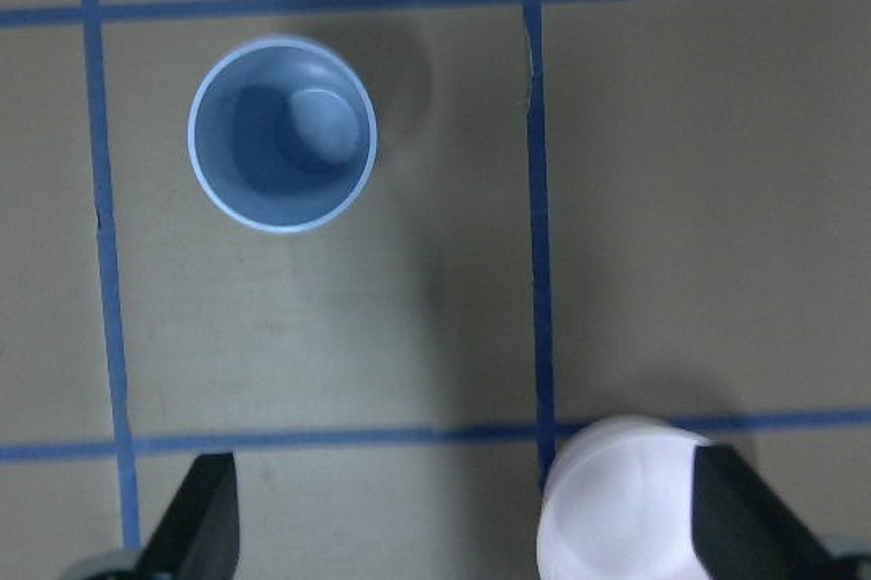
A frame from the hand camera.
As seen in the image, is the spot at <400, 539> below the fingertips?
Yep
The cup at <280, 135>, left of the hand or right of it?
left
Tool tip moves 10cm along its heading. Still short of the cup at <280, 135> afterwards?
Yep
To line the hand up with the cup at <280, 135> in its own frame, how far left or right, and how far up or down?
Left 7.5cm; up 6.5cm
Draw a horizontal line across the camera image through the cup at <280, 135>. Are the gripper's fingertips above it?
Nope
